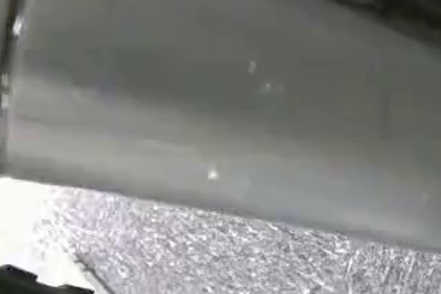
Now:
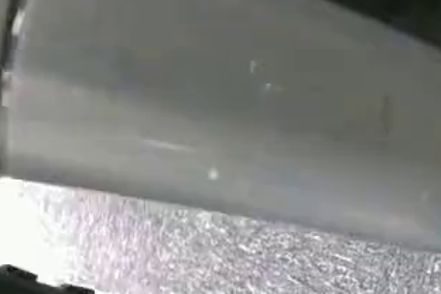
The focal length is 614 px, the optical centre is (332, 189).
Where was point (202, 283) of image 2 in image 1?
[186, 227]
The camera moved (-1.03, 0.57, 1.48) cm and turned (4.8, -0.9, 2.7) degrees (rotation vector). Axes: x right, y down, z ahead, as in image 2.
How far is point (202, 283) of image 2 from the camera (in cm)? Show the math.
Match in image 1: (186, 227)
Lens distortion: small
Without the rotation = (186, 227) rotated by (-4.8, 0.9, -2.7) degrees = (198, 285)
Shift in x = 198 - 202 = -4 px, too small to triangulate
Depth by eye: about 105.5 cm
